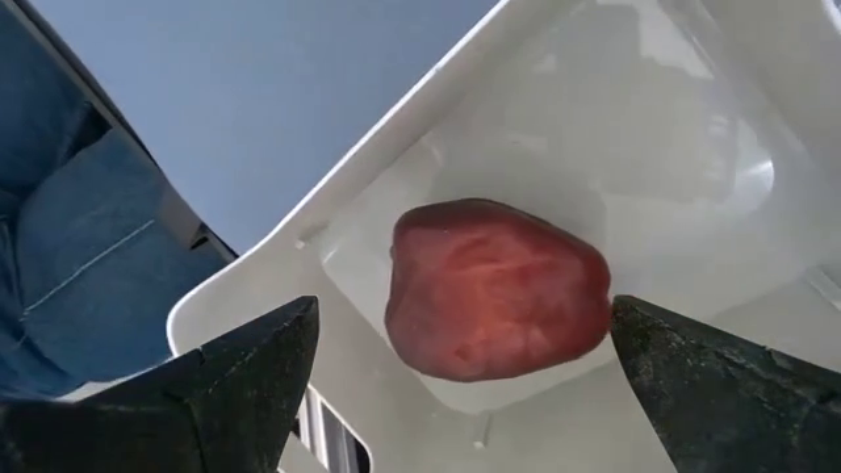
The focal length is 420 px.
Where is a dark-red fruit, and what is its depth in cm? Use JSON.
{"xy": [497, 305], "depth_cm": 12.2}
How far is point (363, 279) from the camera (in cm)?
19.9
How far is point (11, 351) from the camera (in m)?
0.37
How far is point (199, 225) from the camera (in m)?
0.21
